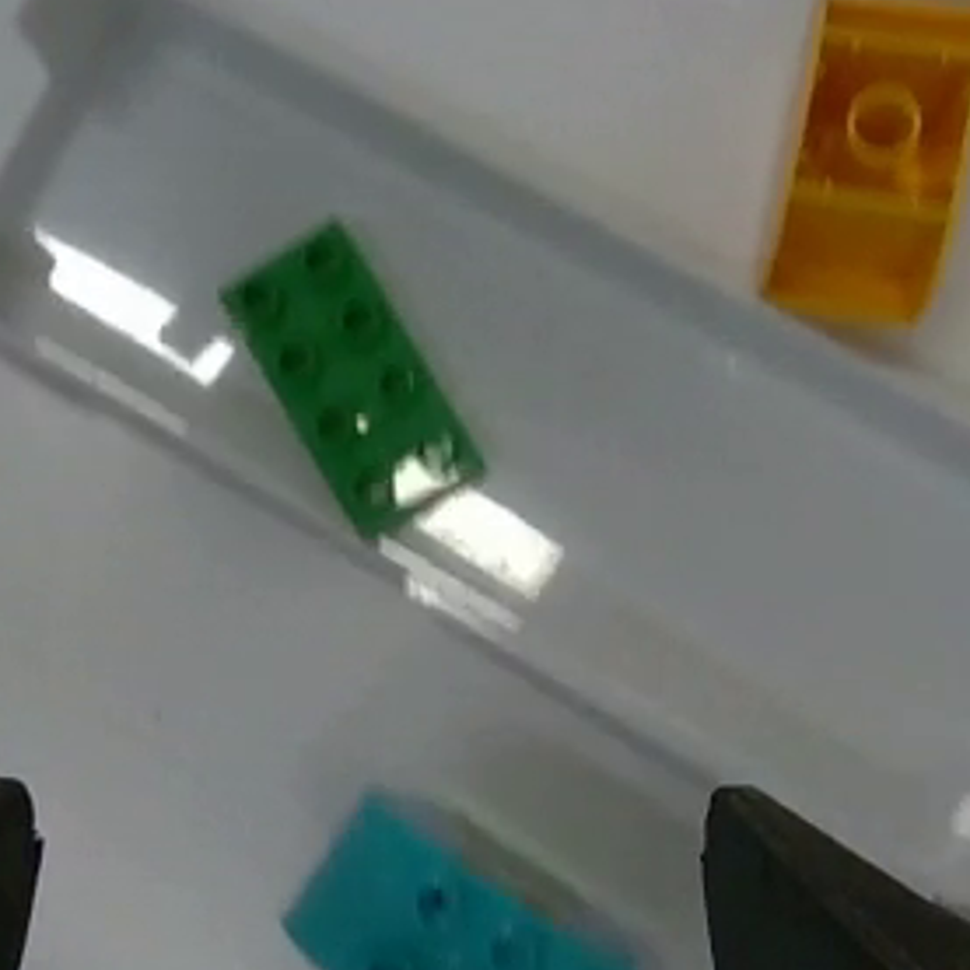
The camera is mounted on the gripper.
Question: What would a ruler say the small green brick is, lengthwise in cm? Leave out the unit.
Answer: 6.4

